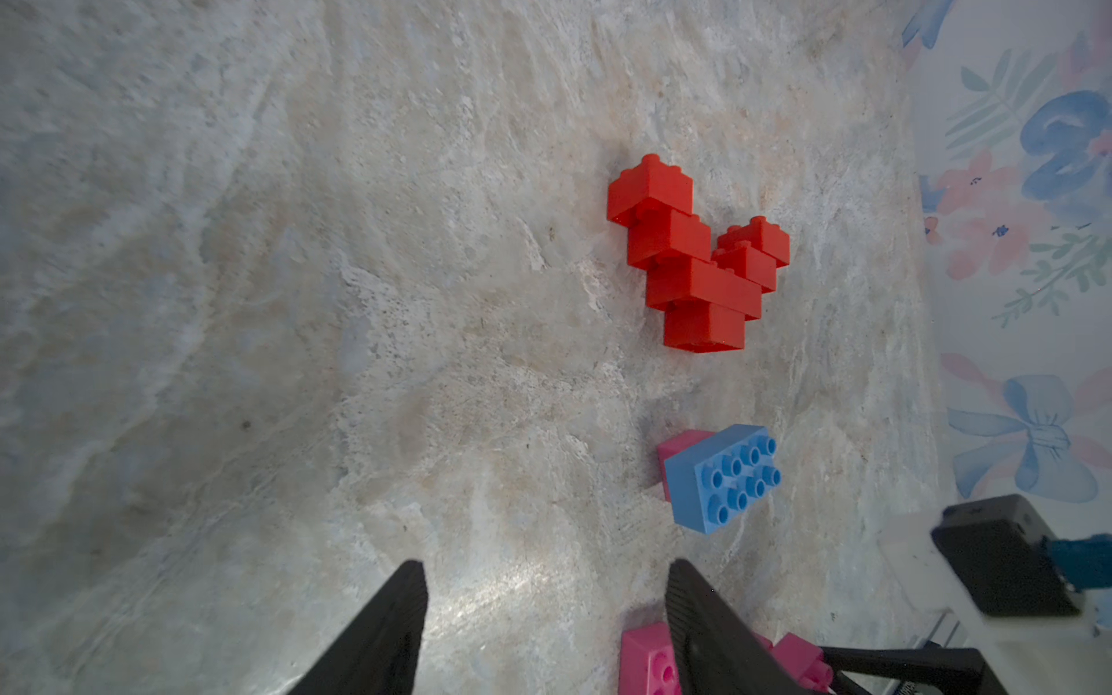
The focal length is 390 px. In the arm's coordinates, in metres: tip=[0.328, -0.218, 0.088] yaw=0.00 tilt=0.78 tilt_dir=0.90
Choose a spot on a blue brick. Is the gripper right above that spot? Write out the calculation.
Blue brick: at (724, 474)
Going straight down, the gripper lands at: (458, 509)
Offset right in the image ≈ 0.118 m
Offset up in the image ≈ 0.007 m
Image right, in the arm's axes = (cos(yaw), sin(yaw)) = (cos(0.00), sin(0.00)) = (1.000, 0.000)
Image up, in the arm's axes = (-sin(yaw), cos(yaw)) = (0.000, 1.000)
Move = offset right * image right + offset up * image up = 0.118 * (1.000, 0.000) + 0.007 * (0.000, 1.000) = (0.118, 0.007) m
Target = tip + move = (0.328, -0.218) + (0.118, 0.007) = (0.446, -0.211) m
Length of the move = sqrt(0.118^2 + 0.007^2) = 0.118 m
Lined up (within 0.02 m)? 0.118 >= 0.02, so no
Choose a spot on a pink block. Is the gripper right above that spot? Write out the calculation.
Pink block: at (689, 438)
Going straight down, the gripper lands at: (458, 509)
Offset right in the image ≈ 0.126 m
Offset up in the image ≈ 0.021 m
Image right, in the arm's axes = (cos(yaw), sin(yaw)) = (cos(0.00), sin(0.00)) = (1.000, 0.000)
Image up, in the arm's axes = (-sin(yaw), cos(yaw)) = (0.000, 1.000)
Move = offset right * image right + offset up * image up = 0.126 * (1.000, 0.000) + 0.021 * (0.000, 1.000) = (0.126, 0.021) m
Target = tip + move = (0.328, -0.218) + (0.126, 0.021) = (0.454, -0.197) m
Length of the move = sqrt(0.126^2 + 0.021^2) = 0.128 m
Lined up (within 0.02 m)? 0.128 >= 0.02, so no
